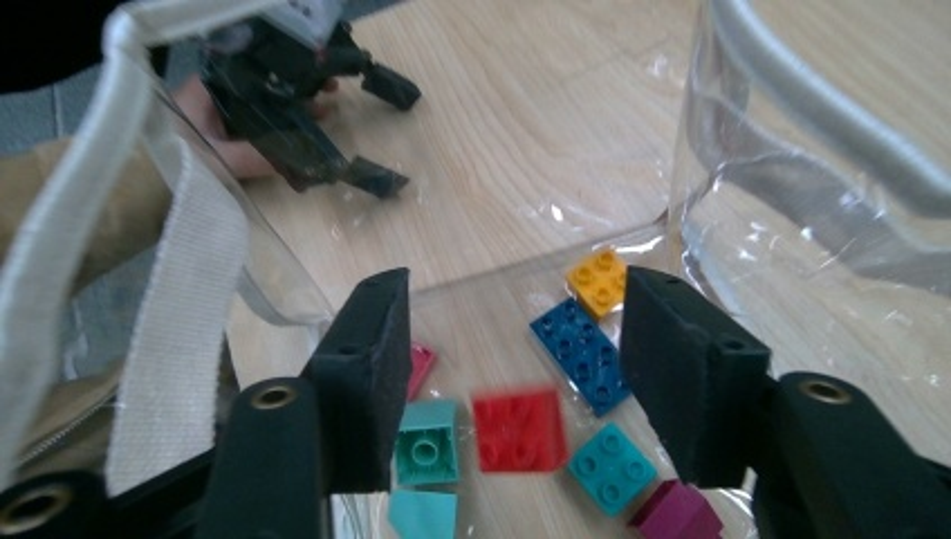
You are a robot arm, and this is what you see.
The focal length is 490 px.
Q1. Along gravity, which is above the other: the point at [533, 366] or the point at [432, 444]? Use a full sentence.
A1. Of the point at [533, 366] and the point at [432, 444], the point at [432, 444] is higher.

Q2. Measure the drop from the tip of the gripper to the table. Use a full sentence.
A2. The tool tip's height over the table is 17.5 centimetres.

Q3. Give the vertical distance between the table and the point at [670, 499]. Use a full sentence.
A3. Measured up from the table, the point at [670, 499] is at 3.1 centimetres.

